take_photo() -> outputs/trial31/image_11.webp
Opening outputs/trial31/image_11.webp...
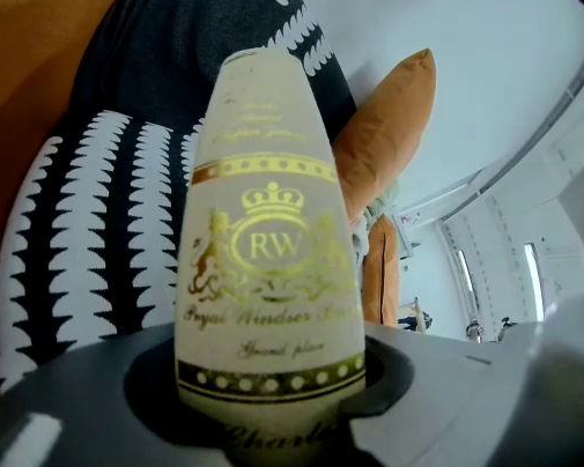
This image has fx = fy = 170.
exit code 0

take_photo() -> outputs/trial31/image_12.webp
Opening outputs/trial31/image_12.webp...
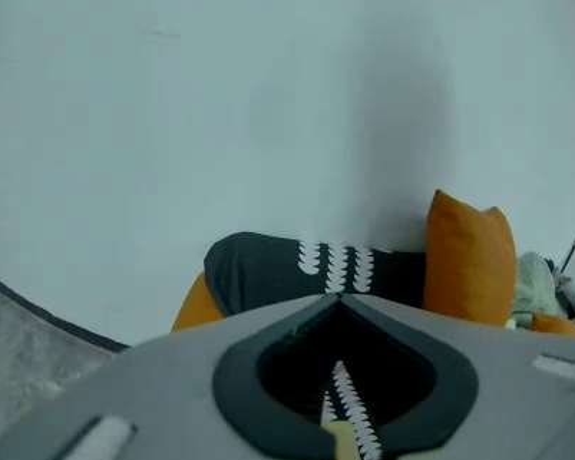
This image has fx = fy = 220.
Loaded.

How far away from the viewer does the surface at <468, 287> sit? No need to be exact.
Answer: The z-distance from the camera to the surface at <468, 287> is 0.32 meters.
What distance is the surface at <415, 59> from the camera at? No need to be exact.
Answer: From where the picture was taken, the surface at <415, 59> is about 0.31 meters away.
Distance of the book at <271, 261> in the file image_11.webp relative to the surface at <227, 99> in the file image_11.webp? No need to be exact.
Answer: distance from the surface at <227, 99> in the file image_11.webp to the book at <271, 261> in the file image_11.webp is roughly 0.10 meters
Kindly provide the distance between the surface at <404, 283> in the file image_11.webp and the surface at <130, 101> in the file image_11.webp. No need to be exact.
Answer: As the crow flies, the surface at <404, 283> in the file image_11.webp to the surface at <130, 101> in the file image_11.webp is 6.67 meters.
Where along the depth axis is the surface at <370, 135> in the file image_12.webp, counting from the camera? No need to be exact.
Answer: The estimated depth of the surface at <370, 135> in the file image_12.webp from the camera is 0.39 meters.
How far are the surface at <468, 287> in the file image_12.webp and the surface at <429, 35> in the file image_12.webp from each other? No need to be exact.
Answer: The 3D distance between the surface at <468, 287> in the file image_12.webp and the surface at <429, 35> in the file image_12.webp comes to 0.55 meters.
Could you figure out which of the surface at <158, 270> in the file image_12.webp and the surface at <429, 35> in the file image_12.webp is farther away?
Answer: Checking the surface at <158, 270> in the file image_12.webp against the surface at <429, 35> in the file image_12.webp, the farther from the camera turns out to be the surface at <158, 270> in the file image_12.webp.
